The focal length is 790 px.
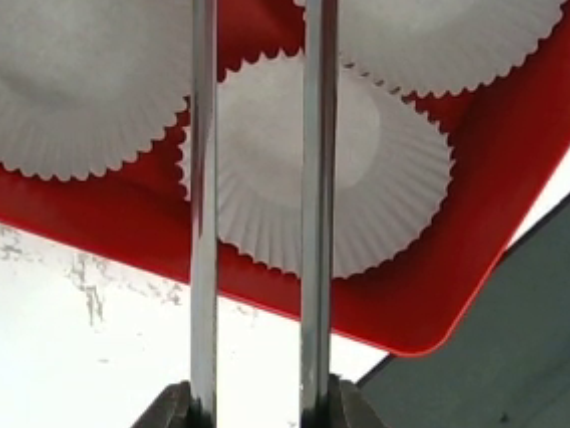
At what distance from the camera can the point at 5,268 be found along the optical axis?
10.30 inches

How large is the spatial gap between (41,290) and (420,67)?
0.473 ft

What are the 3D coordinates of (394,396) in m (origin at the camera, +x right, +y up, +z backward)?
(0.043, -0.072, -0.305)

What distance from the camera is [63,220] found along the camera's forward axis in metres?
0.202

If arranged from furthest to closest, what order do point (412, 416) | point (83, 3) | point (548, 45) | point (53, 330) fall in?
point (412, 416), point (53, 330), point (548, 45), point (83, 3)

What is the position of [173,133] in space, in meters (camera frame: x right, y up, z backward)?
(-0.032, 0.022, -0.228)

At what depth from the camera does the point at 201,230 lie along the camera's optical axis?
135 millimetres

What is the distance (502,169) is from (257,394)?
0.130 m

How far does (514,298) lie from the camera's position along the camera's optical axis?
11.64 inches

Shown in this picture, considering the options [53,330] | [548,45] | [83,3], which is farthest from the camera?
[53,330]

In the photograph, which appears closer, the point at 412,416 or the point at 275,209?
the point at 275,209

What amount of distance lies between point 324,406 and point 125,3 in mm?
125

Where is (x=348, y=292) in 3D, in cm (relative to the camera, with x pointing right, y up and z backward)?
(2.0, -2.5, -24.4)

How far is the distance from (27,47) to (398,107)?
0.332 ft

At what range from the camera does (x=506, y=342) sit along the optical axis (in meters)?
0.302

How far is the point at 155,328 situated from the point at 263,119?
0.313ft

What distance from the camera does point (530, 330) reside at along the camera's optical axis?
0.989 feet

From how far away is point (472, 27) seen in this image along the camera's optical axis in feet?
0.743

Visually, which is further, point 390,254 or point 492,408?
point 492,408

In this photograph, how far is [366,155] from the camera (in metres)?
0.233

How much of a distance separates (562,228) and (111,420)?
0.182m

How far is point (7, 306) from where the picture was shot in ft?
0.876

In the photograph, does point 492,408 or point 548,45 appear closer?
point 548,45
